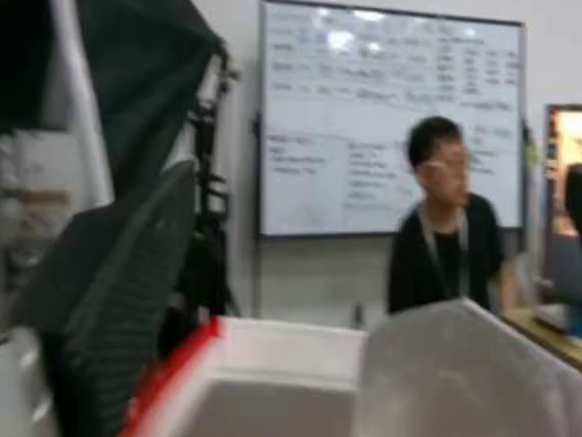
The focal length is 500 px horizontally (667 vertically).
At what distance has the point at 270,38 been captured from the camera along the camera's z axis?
241.0 cm

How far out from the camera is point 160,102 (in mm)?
1197

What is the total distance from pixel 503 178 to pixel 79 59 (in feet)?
7.829

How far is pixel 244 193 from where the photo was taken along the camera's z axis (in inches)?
101.21

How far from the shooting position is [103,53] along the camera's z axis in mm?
1102

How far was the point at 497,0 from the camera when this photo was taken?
273.0cm

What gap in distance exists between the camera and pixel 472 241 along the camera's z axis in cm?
180.6

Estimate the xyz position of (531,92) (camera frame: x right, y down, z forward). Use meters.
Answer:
(1.441, -0.563, 2.796)

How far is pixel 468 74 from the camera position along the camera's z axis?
104.08 inches

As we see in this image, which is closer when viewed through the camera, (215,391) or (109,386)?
(109,386)

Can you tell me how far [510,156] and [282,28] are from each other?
1.428m

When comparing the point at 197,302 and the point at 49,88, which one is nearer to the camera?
the point at 49,88

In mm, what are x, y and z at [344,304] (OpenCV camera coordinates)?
(311, 364, 2866)

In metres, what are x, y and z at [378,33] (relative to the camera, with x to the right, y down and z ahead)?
(0.464, -0.733, 2.517)

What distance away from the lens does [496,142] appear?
8.925ft

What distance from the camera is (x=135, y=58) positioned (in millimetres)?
1153

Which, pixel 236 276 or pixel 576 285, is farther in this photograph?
pixel 236 276

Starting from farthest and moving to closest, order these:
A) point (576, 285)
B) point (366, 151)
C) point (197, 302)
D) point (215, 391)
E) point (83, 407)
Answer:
point (366, 151) > point (197, 302) > point (576, 285) > point (215, 391) > point (83, 407)

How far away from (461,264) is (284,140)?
1.029 m

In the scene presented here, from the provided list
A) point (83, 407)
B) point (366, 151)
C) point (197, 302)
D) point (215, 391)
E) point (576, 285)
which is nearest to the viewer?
point (83, 407)

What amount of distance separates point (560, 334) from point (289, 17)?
5.505ft

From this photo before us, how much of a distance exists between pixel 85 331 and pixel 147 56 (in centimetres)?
116.8

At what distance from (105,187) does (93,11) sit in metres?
0.287
